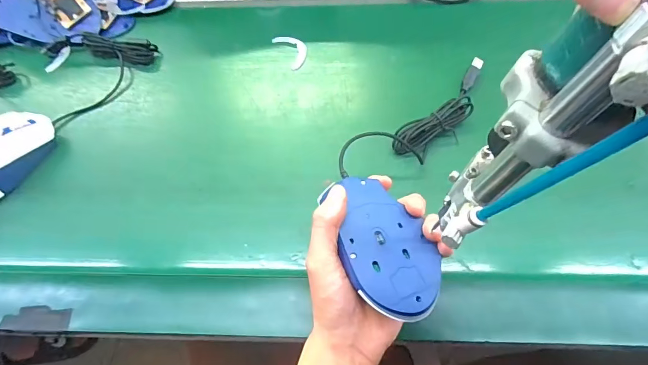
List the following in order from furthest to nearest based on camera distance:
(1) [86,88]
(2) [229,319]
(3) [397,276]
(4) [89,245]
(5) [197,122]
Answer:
1. (1) [86,88]
2. (5) [197,122]
3. (4) [89,245]
4. (2) [229,319]
5. (3) [397,276]

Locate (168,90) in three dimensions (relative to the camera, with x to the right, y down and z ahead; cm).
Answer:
(-20.6, -12.1, 47.5)

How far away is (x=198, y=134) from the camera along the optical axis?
438mm

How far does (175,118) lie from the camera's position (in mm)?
448

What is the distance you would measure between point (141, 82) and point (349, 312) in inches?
16.38

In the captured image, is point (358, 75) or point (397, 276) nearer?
point (397, 276)

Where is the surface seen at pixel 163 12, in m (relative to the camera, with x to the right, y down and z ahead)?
(-0.251, -0.265, 0.562)

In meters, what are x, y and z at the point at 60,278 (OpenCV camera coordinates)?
(-0.256, 0.094, 0.350)

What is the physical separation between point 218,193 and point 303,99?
0.16 meters

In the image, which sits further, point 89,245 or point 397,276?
point 89,245

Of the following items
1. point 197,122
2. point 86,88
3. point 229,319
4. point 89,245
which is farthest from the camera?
point 86,88

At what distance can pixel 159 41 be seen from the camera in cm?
52.7

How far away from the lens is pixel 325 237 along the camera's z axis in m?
0.26

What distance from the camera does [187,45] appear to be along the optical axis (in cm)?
52.0

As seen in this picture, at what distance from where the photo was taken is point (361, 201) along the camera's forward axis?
286 mm

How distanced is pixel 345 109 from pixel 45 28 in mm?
474

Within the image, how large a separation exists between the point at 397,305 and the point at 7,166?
0.44m

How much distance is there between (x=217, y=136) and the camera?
436mm

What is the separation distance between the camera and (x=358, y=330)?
0.27 m

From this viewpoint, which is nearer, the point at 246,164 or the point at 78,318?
the point at 78,318

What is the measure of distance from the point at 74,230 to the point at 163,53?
0.875 ft

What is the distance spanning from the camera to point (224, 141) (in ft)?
1.42

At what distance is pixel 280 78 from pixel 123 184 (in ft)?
0.76
